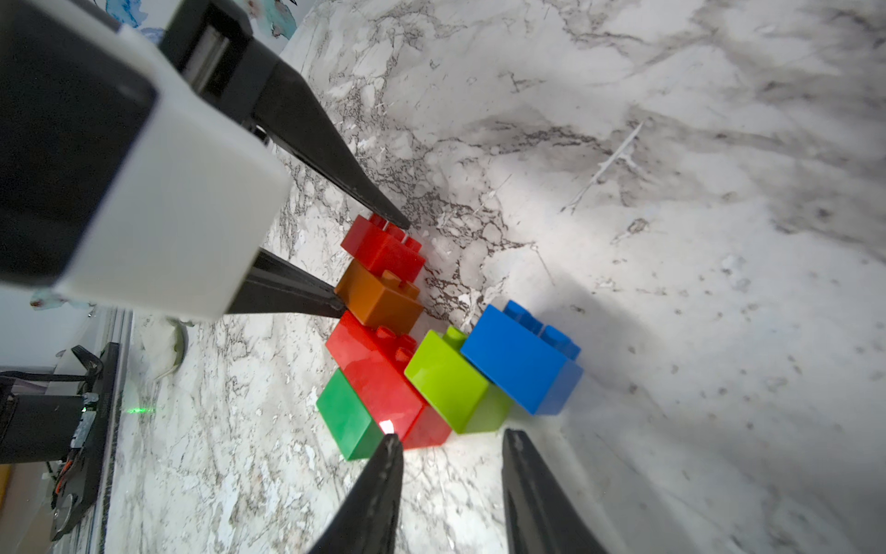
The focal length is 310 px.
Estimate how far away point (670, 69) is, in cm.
13.4
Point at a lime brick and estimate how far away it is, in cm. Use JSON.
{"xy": [465, 399], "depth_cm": 9.8}
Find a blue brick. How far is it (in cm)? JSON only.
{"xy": [521, 352], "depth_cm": 9.3}
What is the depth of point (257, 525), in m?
0.182
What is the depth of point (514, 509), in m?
0.089
